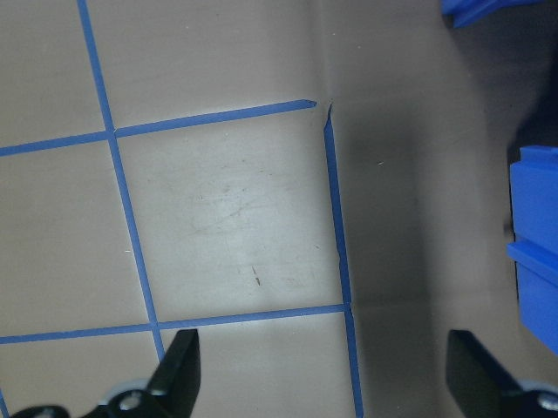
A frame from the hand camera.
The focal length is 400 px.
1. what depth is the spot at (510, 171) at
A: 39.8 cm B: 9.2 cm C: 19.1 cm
A: 39.8 cm
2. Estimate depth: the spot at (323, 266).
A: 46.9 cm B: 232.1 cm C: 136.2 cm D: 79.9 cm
A: 46.9 cm
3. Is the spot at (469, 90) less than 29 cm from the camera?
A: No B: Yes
A: No
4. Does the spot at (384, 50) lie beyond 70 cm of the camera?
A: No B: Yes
A: No
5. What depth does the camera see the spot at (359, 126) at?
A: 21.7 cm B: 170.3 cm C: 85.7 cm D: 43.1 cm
D: 43.1 cm
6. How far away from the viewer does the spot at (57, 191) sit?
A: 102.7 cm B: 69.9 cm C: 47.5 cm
C: 47.5 cm
